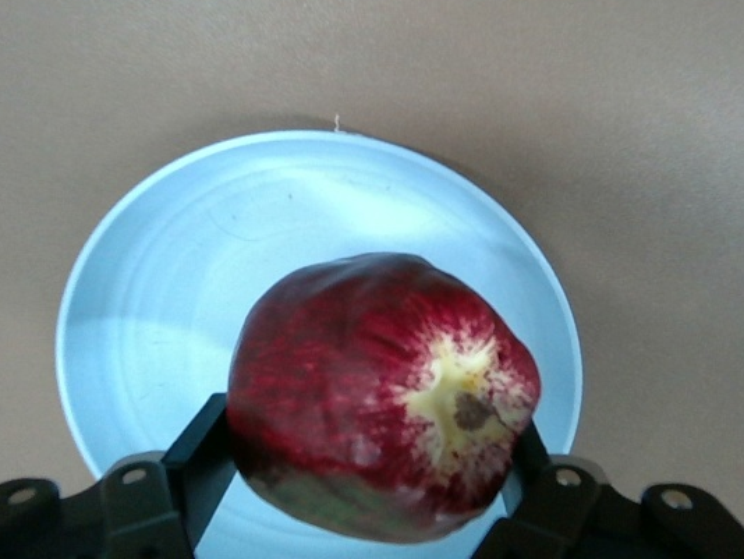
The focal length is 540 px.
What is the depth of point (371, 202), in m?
0.200
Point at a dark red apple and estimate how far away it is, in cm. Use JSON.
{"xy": [385, 392], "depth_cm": 11.4}
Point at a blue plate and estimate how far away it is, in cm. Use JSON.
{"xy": [170, 272], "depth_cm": 21.1}
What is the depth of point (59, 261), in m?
0.221
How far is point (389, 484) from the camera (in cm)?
11.3
